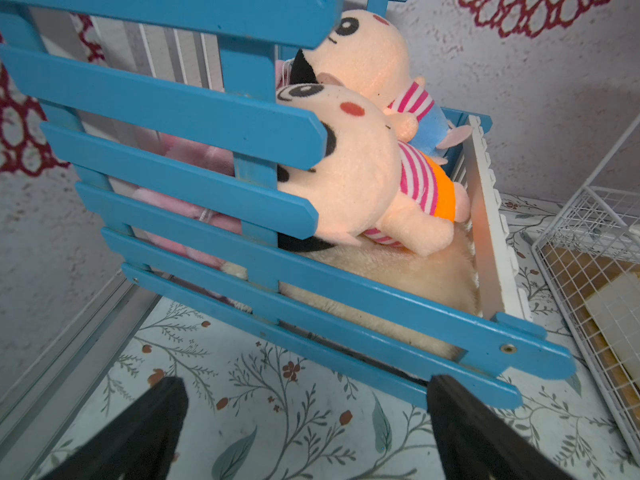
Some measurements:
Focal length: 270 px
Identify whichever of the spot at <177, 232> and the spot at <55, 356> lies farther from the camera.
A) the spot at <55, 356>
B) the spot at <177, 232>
A) the spot at <55, 356>
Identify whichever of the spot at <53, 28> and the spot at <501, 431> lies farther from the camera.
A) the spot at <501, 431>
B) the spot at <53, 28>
B) the spot at <53, 28>
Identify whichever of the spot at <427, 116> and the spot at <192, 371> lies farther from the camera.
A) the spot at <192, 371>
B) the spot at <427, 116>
B) the spot at <427, 116>
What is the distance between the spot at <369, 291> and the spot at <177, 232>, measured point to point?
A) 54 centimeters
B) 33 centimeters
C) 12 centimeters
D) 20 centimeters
C) 12 centimeters
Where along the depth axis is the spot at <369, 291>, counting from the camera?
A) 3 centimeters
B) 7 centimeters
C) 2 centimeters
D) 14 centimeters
D) 14 centimeters
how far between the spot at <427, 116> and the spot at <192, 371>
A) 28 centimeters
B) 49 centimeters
A) 28 centimeters
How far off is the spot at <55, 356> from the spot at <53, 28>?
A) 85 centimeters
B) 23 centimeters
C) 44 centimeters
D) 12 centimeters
B) 23 centimeters
